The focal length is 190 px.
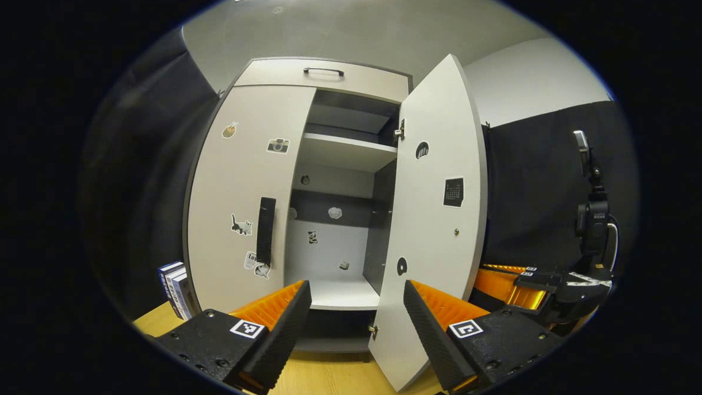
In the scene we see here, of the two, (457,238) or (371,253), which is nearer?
(457,238)

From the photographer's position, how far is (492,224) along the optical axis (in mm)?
834

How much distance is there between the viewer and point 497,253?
747 millimetres

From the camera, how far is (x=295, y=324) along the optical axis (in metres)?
0.096

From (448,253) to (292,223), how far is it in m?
0.596

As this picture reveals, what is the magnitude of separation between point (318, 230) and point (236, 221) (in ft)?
1.241

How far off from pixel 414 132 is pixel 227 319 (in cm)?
41.6

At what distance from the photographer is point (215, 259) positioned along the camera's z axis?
0.329 m

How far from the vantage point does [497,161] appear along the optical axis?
2.872ft

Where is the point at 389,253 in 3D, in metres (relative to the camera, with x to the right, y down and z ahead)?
(0.085, 0.143, 0.399)

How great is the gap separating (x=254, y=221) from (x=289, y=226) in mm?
344

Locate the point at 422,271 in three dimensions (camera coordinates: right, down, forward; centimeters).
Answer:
(10.9, 12.9, 25.5)

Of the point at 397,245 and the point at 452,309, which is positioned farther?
the point at 397,245

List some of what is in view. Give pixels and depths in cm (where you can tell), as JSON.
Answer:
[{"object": "black vertical handle", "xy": [266, 230], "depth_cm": 33.0}, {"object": "stand", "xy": [592, 220]}, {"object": "inner shelves", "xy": [346, 152], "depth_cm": 51.3}, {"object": "pale shoe cabinet", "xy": [329, 77], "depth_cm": 42.0}]

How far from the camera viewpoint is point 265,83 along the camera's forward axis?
39.0 centimetres

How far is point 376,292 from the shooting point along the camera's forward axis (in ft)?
1.608

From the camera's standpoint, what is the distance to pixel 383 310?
0.365 meters

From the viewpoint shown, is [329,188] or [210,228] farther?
[329,188]
